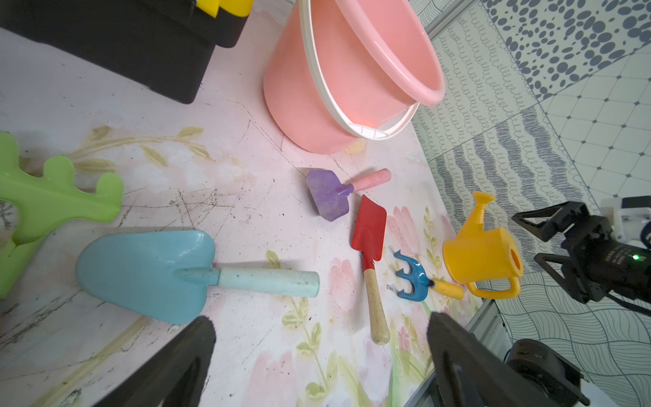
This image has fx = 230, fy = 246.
### Is the gap between the fingertips and the light-blue trowel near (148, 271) smaller than 9cm?
no

